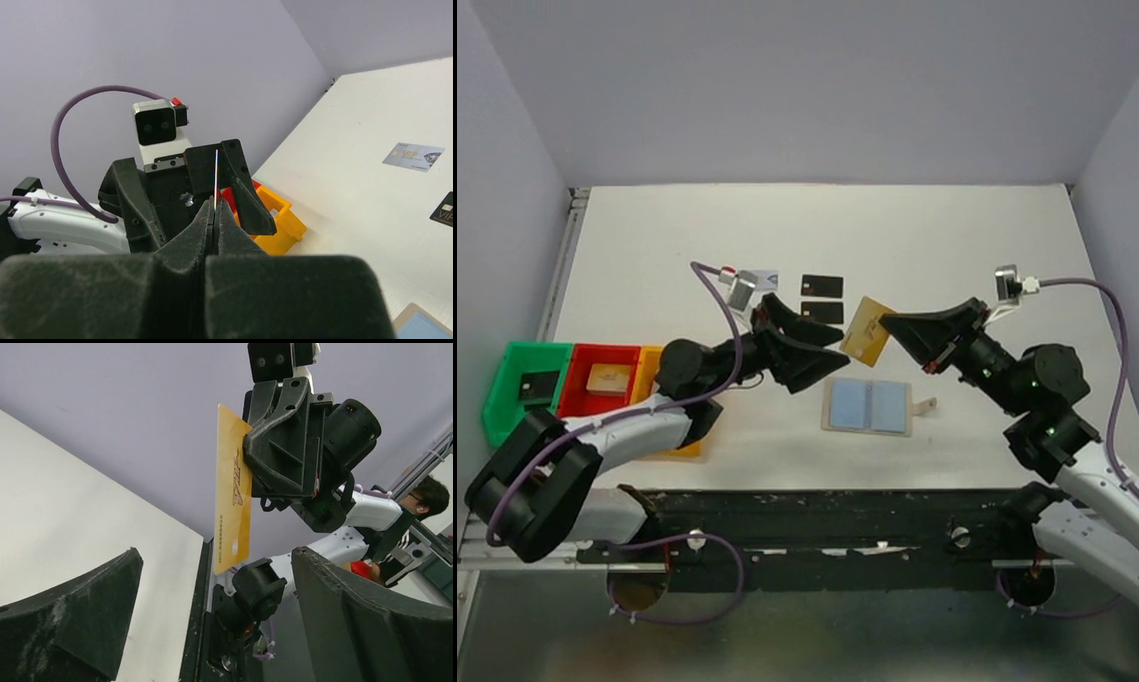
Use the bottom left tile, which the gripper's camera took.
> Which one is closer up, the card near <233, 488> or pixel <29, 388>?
The card near <233, 488>
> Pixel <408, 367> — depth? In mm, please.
627 mm
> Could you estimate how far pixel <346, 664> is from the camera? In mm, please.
81 mm
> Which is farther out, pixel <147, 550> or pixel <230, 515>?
Pixel <147, 550>
